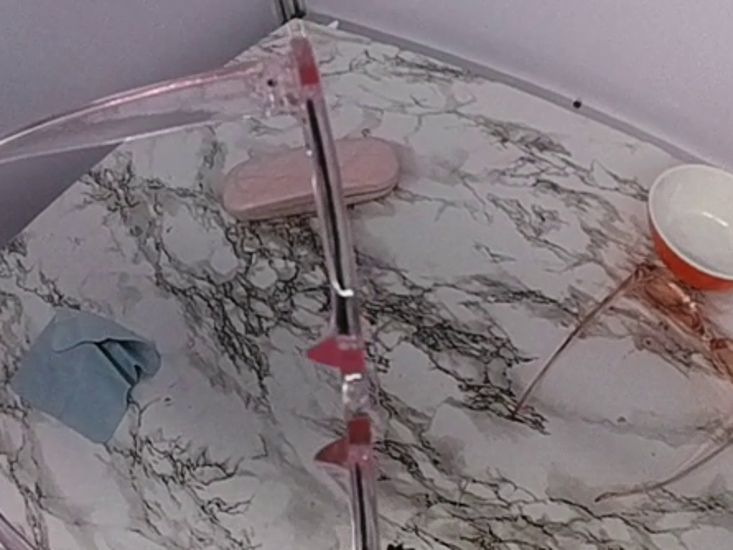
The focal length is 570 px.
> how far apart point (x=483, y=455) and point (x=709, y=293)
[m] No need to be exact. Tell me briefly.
I'd say 0.23 meters.
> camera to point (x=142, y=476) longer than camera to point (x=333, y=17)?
No.
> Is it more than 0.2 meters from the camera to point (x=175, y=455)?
Yes.
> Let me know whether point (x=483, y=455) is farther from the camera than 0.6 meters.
No.
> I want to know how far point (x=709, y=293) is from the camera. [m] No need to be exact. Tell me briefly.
The camera is 0.41 meters from point (x=709, y=293).
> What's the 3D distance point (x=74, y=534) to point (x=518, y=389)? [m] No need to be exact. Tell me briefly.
Around 0.34 meters, point to point.
